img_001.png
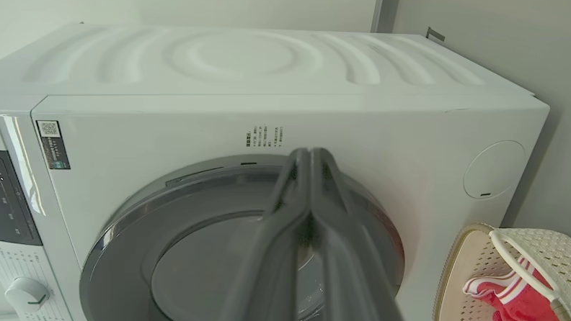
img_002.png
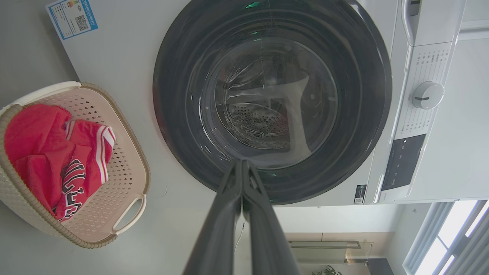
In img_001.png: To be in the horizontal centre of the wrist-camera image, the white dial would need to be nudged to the right.
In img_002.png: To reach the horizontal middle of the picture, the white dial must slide left.
